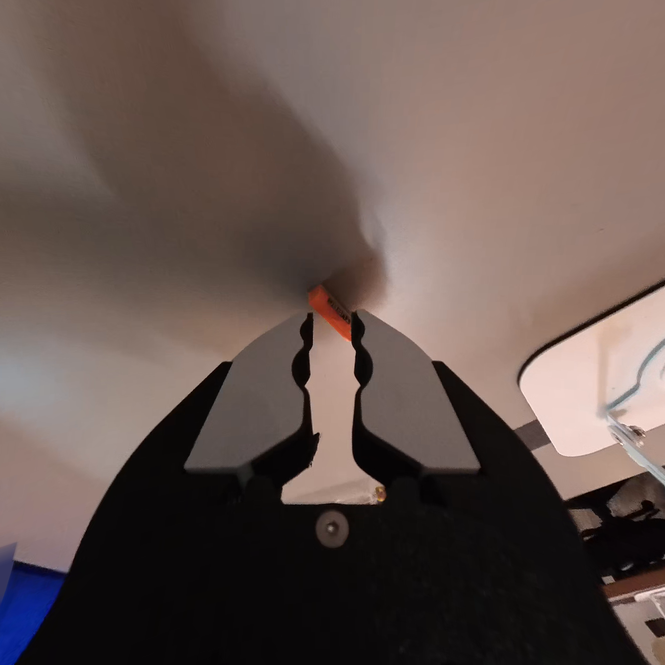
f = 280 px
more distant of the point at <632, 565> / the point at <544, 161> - The point at <632, 565>
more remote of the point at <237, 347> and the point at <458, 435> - The point at <237, 347>
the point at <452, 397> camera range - 8cm
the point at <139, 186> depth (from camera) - 11cm
